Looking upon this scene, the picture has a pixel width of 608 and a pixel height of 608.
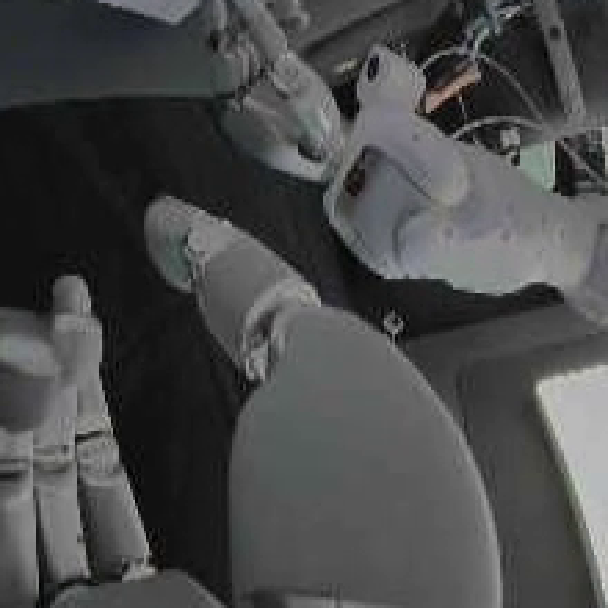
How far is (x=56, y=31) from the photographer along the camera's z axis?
0.704 ft

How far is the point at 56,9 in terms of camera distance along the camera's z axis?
0.19 metres

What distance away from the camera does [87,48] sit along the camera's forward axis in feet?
0.88

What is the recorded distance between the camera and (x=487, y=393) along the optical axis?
2680mm

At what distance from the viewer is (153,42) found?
1.138 ft

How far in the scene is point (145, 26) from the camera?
30.1 centimetres

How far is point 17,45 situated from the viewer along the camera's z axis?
0.19m

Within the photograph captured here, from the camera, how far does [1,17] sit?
156 millimetres

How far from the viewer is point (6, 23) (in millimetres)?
164
